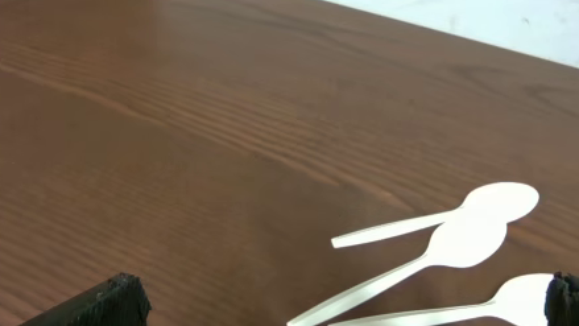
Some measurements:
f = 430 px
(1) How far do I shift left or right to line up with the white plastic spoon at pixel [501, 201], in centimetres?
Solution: 12.6 cm to the right
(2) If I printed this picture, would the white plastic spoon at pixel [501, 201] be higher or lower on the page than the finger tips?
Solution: higher
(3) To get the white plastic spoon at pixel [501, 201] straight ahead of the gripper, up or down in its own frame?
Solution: down
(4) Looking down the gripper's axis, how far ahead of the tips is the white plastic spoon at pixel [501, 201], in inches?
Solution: ~8.3 in
